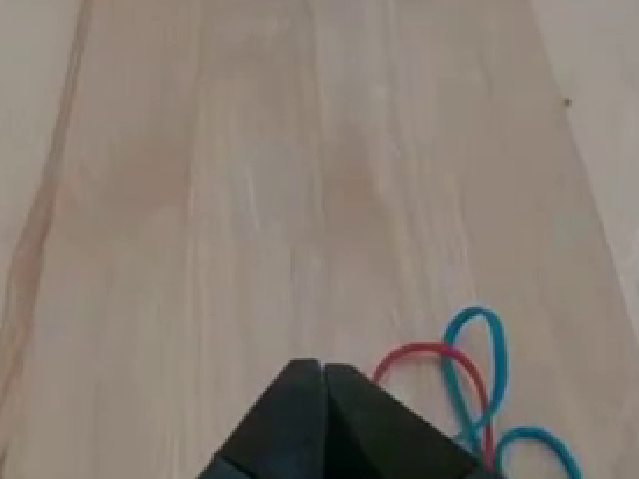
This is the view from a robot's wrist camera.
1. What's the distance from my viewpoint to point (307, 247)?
24.9 cm
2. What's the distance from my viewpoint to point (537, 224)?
26.1 cm
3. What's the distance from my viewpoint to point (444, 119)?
28.7 cm
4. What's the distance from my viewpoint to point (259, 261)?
24.4 cm
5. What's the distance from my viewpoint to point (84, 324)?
22.7 cm
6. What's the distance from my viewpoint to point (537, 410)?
22.2 cm
